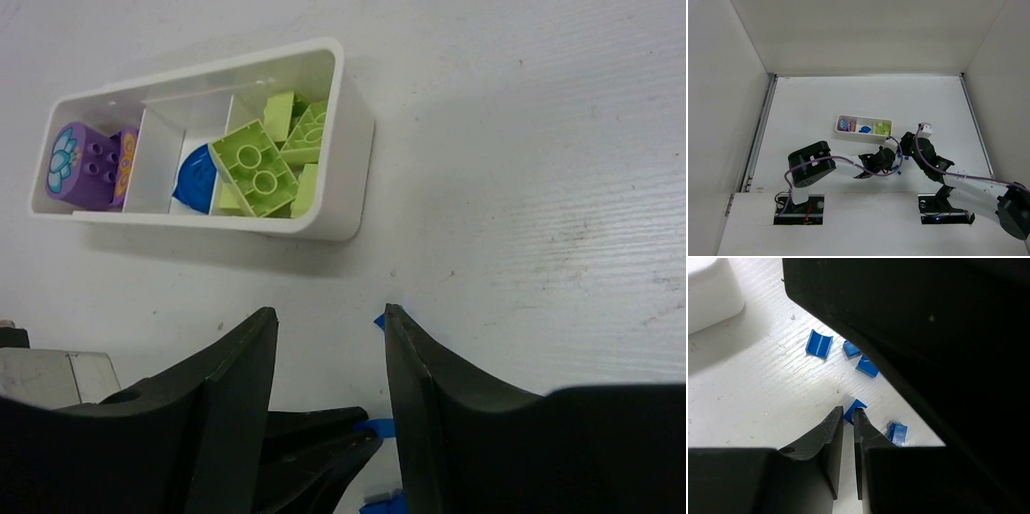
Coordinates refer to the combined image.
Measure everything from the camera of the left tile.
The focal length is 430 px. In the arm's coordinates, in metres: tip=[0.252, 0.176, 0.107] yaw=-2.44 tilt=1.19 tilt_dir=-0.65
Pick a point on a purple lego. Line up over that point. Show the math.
Purple lego: at (86, 161)
Spot straight below the gripper: (416, 332)
Gap right in the image ~ -0.225 m
Gap up in the image ~ 0.132 m
Image right, in the arm's axes = (cos(yaw), sin(yaw)) = (cos(-2.44), sin(-2.44)) = (-0.764, -0.645)
Image up, in the arm's axes = (-sin(yaw), cos(yaw)) = (0.645, -0.764)
Move = gap right * image right + gap up * image up = -0.225 * (-0.764, -0.645) + 0.132 * (0.645, -0.764) = (0.257, 0.044) m
Goal = tip + move = (0.252, 0.176) + (0.257, 0.044) = (0.509, 0.220) m
Length of the move = sqrt(0.257**2 + 0.044**2) = 0.261 m
Lined up already (within 0.02 m)? 0.261 >= 0.02, so no
